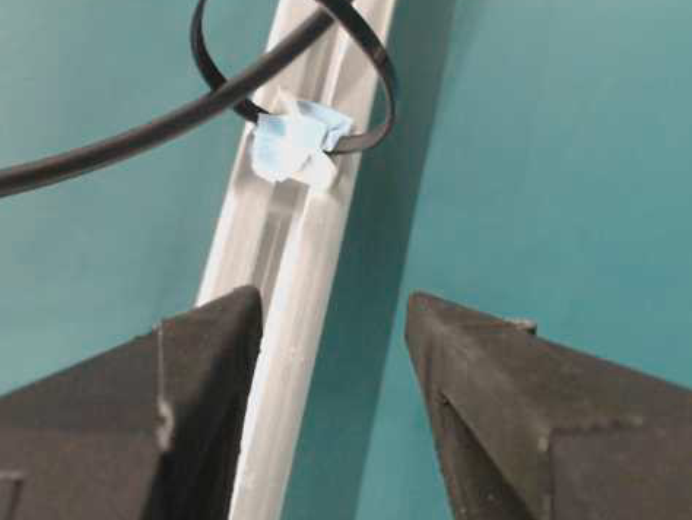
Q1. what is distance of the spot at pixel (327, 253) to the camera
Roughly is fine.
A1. 23 cm

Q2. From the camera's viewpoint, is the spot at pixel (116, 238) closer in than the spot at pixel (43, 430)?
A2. No

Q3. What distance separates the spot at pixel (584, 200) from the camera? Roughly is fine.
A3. 27 cm

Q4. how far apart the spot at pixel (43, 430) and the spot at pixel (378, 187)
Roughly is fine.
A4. 19 cm

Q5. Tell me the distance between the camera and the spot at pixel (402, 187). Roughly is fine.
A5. 26 cm

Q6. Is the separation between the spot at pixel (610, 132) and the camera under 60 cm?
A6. Yes

